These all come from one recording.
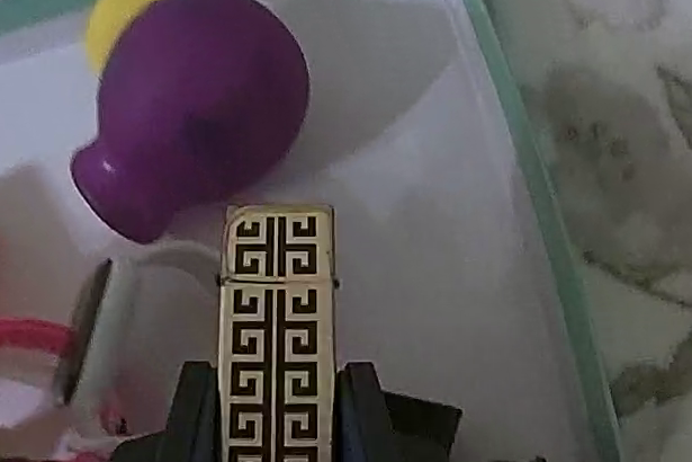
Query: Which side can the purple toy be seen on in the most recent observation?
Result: left
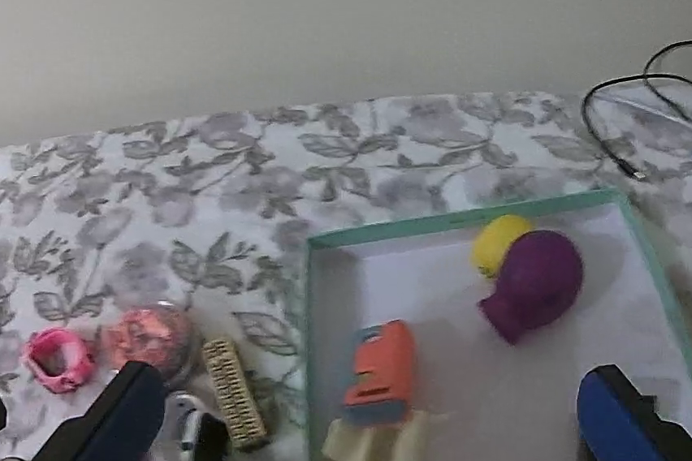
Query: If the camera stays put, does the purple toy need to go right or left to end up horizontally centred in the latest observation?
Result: left
